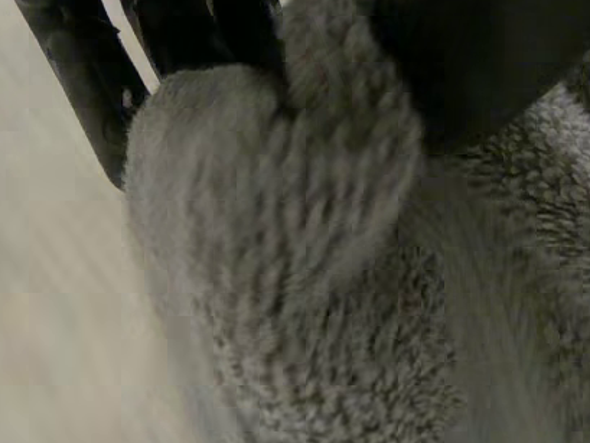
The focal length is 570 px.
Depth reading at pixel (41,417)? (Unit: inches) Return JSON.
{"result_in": 19.7}
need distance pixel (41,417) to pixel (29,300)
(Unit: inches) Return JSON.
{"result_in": 4.0}
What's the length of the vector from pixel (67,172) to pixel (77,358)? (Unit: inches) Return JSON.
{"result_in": 6.4}
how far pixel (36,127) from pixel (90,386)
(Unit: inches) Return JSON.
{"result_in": 9.1}
